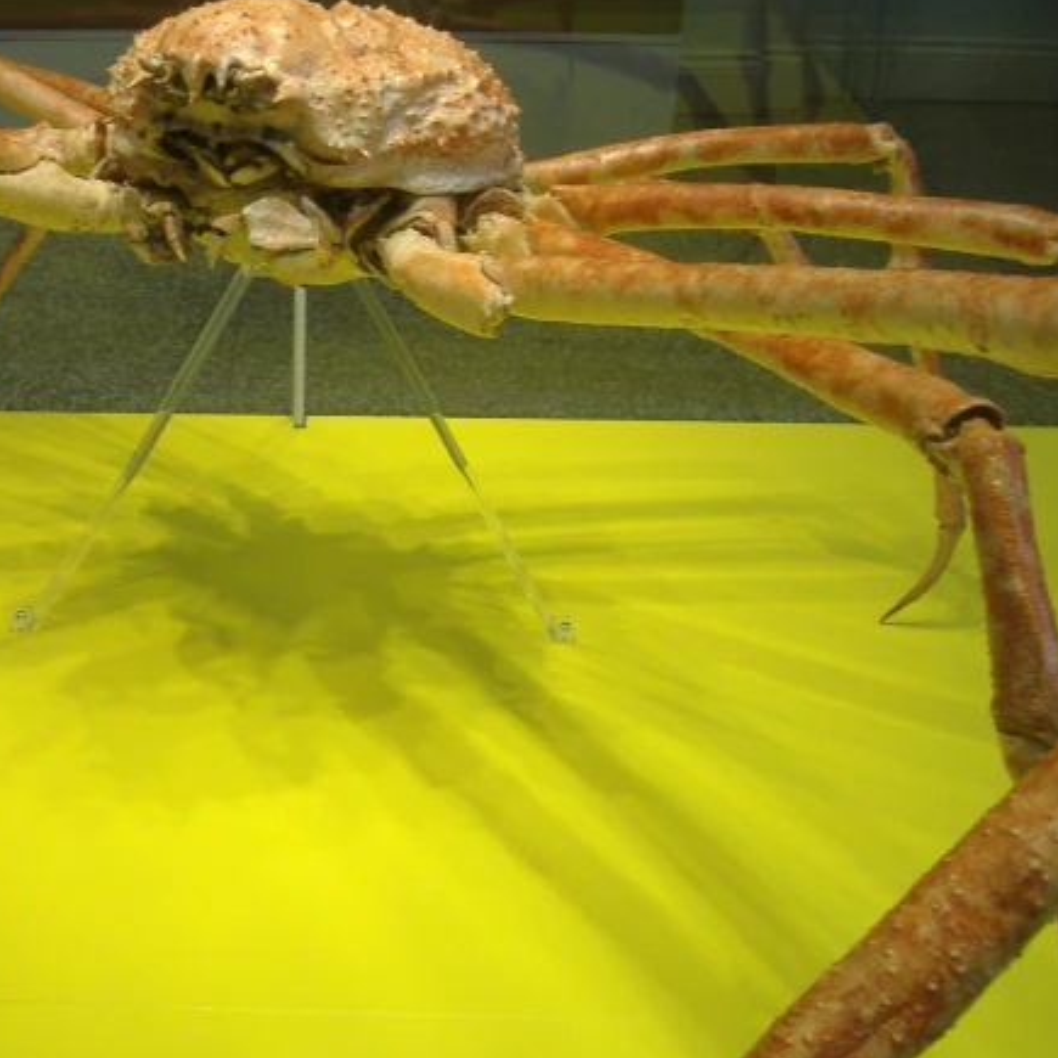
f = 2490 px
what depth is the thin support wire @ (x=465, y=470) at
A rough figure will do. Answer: Approximately 1.97 metres.
